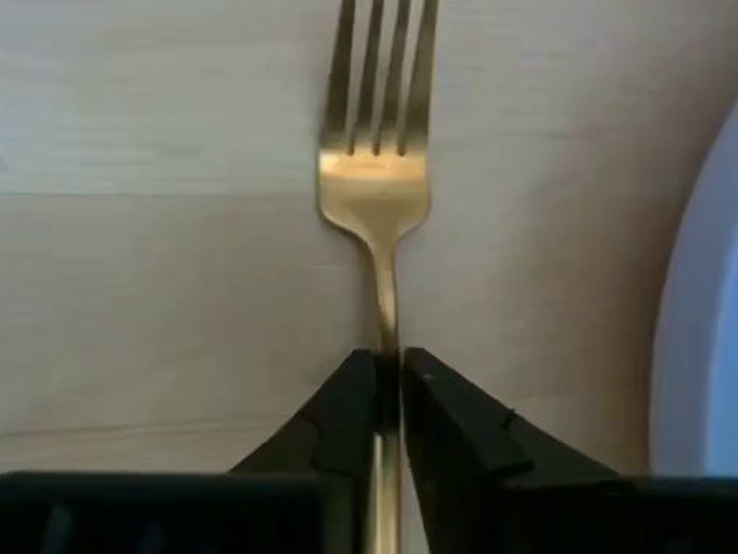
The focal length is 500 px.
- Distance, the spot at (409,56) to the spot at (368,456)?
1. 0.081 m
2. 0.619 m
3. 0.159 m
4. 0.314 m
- 1.
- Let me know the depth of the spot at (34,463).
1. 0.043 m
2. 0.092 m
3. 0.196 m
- 2.
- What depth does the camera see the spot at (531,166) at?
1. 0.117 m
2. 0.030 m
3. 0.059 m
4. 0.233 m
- 1.
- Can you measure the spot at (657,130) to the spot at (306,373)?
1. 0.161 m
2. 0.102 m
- 2.
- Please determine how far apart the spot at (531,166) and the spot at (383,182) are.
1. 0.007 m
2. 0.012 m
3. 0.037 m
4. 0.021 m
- 3.
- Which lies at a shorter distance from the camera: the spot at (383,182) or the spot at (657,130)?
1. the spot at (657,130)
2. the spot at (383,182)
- 2.
